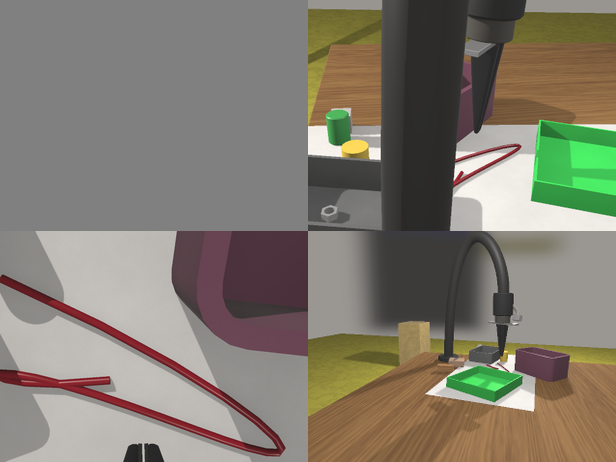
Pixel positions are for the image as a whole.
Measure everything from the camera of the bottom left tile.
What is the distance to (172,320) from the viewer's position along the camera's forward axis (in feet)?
0.62

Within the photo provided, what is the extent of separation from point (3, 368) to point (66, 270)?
70mm

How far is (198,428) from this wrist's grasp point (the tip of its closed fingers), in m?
0.07

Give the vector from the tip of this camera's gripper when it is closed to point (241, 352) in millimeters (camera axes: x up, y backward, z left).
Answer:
(41, -52, -56)

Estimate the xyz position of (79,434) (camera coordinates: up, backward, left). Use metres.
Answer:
(-0.056, -0.205, 0.047)

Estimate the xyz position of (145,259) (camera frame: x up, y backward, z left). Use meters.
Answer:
(0.047, -0.178, 0.005)

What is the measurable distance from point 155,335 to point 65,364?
0.185ft

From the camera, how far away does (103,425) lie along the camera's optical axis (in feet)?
0.67

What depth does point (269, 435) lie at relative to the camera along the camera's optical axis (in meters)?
0.21

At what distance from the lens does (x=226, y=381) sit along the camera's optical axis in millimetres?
200

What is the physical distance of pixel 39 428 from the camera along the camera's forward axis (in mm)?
203

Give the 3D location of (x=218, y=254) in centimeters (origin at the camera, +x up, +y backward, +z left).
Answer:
(2.8, -10.1, -2.0)

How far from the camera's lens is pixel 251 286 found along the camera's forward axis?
7.17 inches

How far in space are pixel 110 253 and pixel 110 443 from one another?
11.7cm

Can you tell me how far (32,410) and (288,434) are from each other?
0.531ft

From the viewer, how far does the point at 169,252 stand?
178 millimetres

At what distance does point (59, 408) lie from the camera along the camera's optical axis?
20.0cm

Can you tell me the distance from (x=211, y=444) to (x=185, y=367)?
55 millimetres

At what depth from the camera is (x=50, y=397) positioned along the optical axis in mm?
197

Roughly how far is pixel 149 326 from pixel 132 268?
0.112 feet
